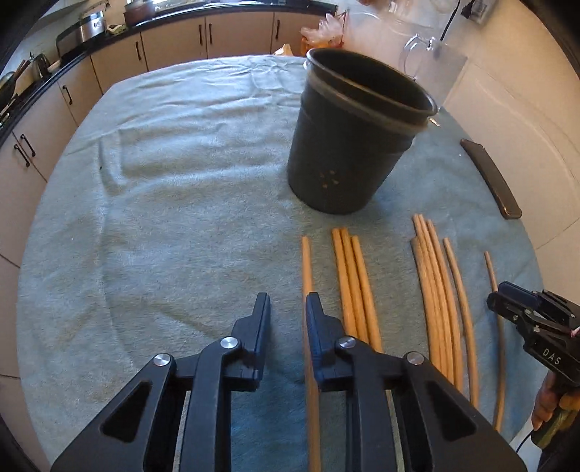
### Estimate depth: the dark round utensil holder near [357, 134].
It's 100 millimeters away.

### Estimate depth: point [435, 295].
It's 142 millimeters away.

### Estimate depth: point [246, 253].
It's 144 millimeters away.

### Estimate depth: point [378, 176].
It's 132 millimeters away.

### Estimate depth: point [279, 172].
It's 178 millimeters away.

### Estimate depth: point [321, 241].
It's 155 millimeters away.

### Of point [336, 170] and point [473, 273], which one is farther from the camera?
Point [473, 273] sits farther back.

